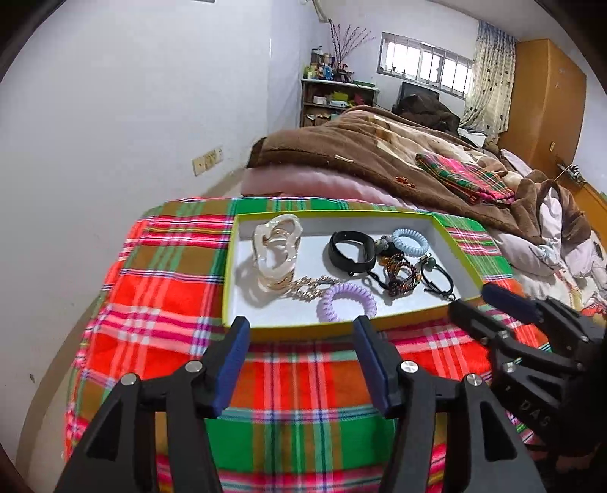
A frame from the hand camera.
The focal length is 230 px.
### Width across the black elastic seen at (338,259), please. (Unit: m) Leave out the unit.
0.054

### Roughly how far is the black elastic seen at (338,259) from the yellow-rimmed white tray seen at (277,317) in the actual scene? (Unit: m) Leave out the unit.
0.091

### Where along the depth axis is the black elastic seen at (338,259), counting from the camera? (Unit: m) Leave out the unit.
0.250

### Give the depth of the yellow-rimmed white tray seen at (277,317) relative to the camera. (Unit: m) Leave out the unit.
0.211

